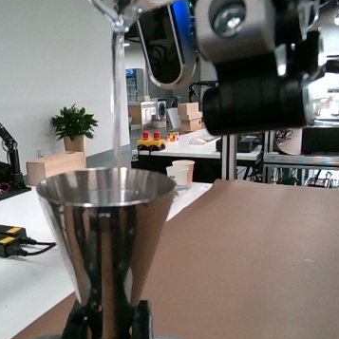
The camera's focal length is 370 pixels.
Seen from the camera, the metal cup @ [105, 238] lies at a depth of 10 centimeters.
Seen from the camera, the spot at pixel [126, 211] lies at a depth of 10 centimeters.
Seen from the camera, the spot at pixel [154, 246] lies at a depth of 12 centimeters.
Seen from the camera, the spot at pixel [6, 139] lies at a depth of 122 centimeters.
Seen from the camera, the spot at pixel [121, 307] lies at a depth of 12 centimeters.
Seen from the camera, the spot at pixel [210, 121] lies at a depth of 19 centimeters.
